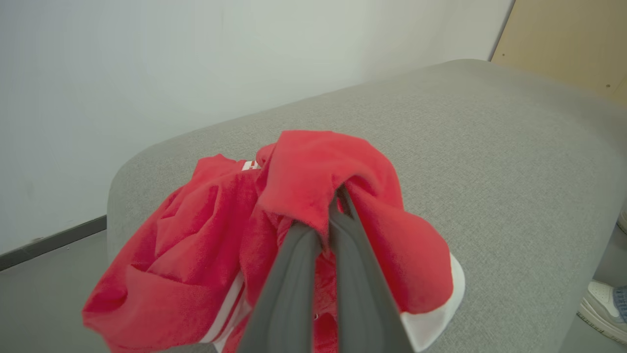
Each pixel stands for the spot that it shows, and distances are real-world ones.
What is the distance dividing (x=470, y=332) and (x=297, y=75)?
758mm

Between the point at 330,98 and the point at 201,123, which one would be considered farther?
the point at 201,123

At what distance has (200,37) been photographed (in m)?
0.567

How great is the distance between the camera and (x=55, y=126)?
52.3 cm

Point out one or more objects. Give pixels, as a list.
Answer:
- shoe [605, 304]

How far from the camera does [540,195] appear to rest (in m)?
0.301

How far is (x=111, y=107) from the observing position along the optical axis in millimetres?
561

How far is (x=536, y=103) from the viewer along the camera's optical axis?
0.463 metres

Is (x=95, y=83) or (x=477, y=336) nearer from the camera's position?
(x=477, y=336)

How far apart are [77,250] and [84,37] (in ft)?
1.965

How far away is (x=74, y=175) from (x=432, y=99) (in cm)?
87.6

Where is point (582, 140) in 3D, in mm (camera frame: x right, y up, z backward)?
(447, 93, -384)

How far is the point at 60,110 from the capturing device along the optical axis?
0.511m

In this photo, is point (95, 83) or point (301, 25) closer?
point (95, 83)

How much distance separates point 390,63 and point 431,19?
20.6 cm

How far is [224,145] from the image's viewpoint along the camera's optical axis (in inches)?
15.33

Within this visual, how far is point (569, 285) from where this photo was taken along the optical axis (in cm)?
22.4

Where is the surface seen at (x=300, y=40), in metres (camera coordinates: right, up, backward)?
(-0.040, 0.444, -0.684)
